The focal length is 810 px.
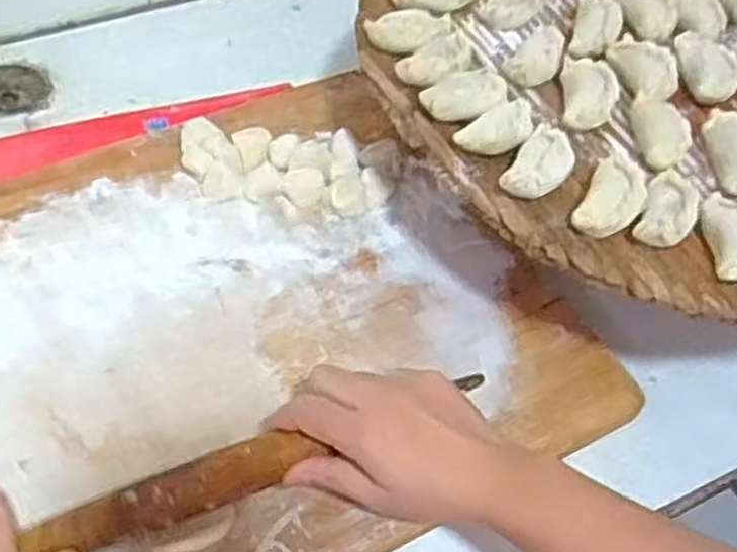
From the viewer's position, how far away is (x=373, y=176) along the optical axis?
60.4cm

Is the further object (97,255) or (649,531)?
(97,255)

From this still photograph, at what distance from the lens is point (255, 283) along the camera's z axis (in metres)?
0.548

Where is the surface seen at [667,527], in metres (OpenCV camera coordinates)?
(0.141, 0.119, 0.369)

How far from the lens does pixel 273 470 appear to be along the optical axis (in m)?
0.422

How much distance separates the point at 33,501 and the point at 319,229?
0.871 feet

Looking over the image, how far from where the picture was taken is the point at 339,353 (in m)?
0.518

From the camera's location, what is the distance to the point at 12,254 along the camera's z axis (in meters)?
0.545

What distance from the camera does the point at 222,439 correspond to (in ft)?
1.538

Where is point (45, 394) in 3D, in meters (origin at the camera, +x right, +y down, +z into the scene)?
(-0.194, 0.072, 0.476)

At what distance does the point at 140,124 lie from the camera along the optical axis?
68.2 centimetres

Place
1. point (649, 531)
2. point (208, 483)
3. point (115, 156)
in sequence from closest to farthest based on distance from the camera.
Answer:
point (649, 531)
point (208, 483)
point (115, 156)

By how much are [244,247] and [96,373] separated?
13.7 cm

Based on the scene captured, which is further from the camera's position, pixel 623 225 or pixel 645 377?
pixel 645 377

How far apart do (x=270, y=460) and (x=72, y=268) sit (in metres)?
0.213

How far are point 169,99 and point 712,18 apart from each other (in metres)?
0.421

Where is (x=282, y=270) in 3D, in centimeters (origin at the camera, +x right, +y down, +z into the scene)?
(-5.9, -0.1, 55.8)

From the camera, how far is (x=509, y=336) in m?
0.539

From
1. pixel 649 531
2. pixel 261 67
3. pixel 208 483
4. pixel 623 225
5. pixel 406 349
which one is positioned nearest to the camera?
pixel 649 531

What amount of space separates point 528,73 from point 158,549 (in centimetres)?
36.6

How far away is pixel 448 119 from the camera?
508 millimetres

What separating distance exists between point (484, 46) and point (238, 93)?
232mm

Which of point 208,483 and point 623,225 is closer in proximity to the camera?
point 208,483
